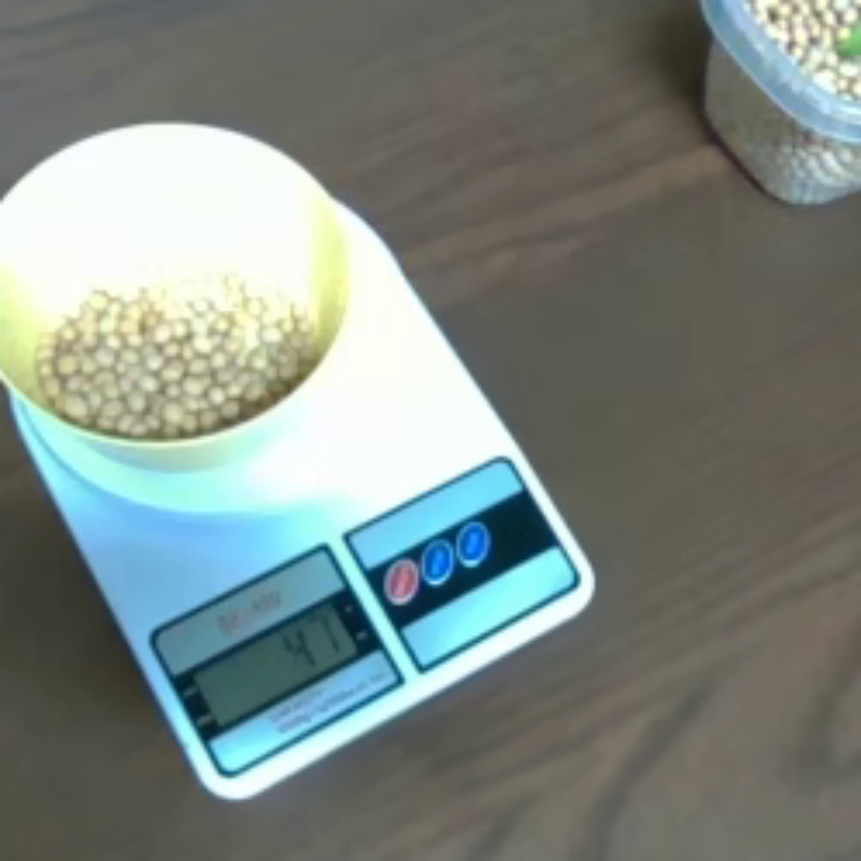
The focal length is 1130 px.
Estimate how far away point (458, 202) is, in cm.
47.1
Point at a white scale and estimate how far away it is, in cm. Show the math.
Pixel: (326, 572)
Opposite edges: (116, 610), (483, 402)
Size in pixels = sqrt((483 - 116)^2 + (610 - 402)^2) = 422 px
Actual size: about 14.7 cm
Distance from the camera = focal length * actual size / size in pixels = 1130 * 14.7 / 422 = 39.4 cm
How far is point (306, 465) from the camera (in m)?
0.385
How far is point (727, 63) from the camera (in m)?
0.458
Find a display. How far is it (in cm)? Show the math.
Pixel: (309, 648)
Opposite edges: (205, 702), (344, 626)
Size in pixels = sqrt((344 - 205)^2 + (702 - 626)^2) = 158 px
Actual size: about 5.2 cm
Distance from the camera = focal length * actual size / size in pixels = 1130 * 5.2 / 158 = 37.2 cm
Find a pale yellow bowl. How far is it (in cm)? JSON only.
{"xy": [157, 205], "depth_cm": 38.3}
